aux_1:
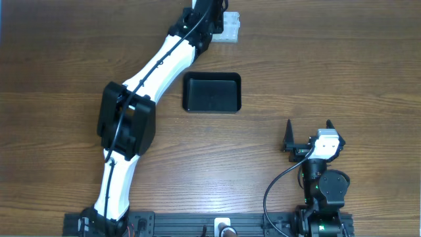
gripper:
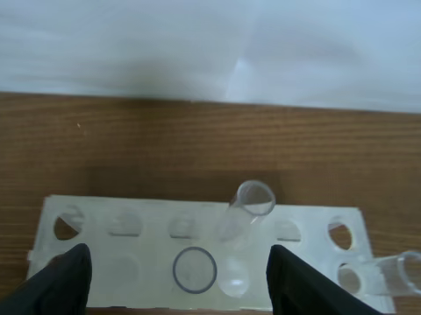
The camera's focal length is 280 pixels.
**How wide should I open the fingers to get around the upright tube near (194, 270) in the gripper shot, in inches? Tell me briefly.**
The upright tube near (194, 270) in the gripper shot has a width of 0.9 in.

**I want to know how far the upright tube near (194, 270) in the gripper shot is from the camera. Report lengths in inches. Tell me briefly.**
The depth of the upright tube near (194, 270) in the gripper shot is 5.7 in.

